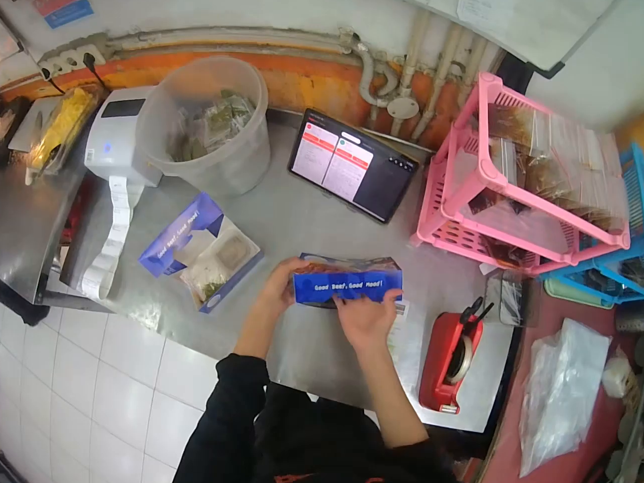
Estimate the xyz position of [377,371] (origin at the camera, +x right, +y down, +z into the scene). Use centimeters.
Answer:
(8.5, 19.3, 42.4)

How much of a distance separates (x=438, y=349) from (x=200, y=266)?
0.510m

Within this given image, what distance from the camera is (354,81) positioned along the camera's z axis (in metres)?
0.572

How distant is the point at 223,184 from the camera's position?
2.096ft

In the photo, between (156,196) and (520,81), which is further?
(156,196)

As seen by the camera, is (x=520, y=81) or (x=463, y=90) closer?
(x=520, y=81)

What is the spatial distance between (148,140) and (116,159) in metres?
0.119

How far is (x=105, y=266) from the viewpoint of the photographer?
0.596m

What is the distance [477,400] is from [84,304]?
1.128m

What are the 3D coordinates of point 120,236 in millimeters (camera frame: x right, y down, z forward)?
(-503, -24, 649)

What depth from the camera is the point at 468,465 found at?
0.812 metres

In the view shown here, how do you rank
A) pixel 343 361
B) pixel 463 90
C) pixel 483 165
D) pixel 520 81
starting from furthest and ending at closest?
pixel 343 361 > pixel 463 90 > pixel 520 81 > pixel 483 165

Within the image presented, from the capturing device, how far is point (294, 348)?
1.940 feet

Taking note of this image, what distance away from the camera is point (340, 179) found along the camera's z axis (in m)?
0.644

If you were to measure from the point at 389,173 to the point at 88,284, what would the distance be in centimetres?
72.0

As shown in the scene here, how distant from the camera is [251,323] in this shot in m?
0.449

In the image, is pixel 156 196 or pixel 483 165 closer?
pixel 483 165

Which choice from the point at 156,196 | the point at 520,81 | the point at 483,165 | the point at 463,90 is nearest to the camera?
the point at 483,165

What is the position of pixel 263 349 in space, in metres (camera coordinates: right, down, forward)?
(-0.089, 0.163, 0.438)

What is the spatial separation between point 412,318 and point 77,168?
0.952 m

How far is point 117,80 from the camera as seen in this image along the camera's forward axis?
655mm

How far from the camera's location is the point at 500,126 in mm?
380

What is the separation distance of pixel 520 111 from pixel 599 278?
51.2 centimetres
